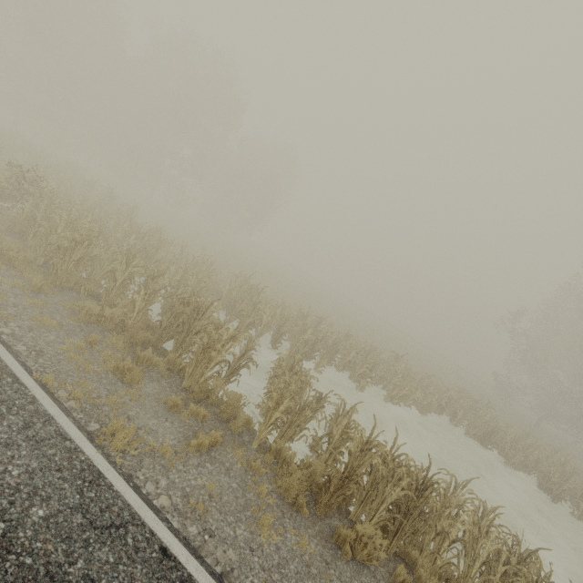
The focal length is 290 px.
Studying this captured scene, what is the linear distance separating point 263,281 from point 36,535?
2399 cm

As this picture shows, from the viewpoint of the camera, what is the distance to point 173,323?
814 centimetres

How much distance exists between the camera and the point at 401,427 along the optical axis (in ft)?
46.2

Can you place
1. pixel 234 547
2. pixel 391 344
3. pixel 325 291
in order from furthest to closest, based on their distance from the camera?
pixel 325 291 → pixel 391 344 → pixel 234 547

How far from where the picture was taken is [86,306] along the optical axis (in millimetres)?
7383

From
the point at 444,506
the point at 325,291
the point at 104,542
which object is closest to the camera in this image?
the point at 104,542

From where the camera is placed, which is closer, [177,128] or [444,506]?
[444,506]

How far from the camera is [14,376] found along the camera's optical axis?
4.82 m

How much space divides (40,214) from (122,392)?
302 inches

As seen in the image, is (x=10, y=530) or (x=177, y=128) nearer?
(x=10, y=530)

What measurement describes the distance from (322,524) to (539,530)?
12570mm

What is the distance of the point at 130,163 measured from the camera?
2945cm

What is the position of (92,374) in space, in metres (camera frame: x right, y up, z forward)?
(-4.07, -1.71, 5.96)

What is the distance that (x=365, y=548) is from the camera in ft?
16.8

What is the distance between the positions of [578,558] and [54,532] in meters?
17.8

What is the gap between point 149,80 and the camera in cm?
3089

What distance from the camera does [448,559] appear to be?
5887mm

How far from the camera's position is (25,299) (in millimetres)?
7027

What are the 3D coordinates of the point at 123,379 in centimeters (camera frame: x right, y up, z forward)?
(-364, -190, 630)

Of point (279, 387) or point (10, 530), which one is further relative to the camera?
point (279, 387)
